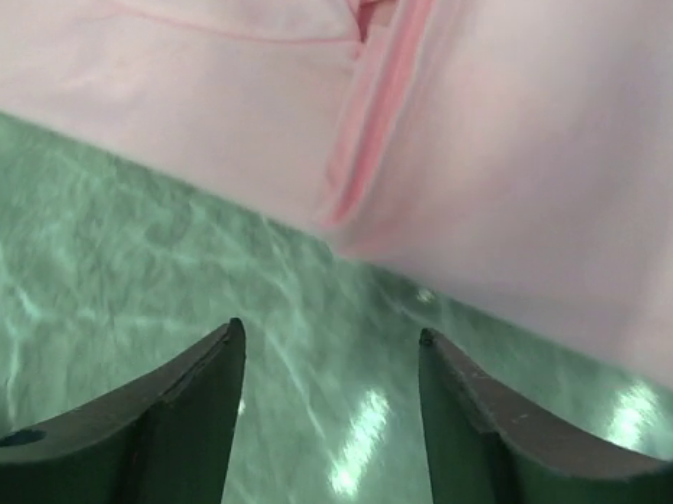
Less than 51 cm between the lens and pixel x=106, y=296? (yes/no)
yes
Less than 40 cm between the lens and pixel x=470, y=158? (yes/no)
yes
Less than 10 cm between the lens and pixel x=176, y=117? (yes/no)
no
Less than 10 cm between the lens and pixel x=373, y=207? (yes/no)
no
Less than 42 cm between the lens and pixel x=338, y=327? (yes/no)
yes
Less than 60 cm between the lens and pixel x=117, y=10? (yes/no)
yes
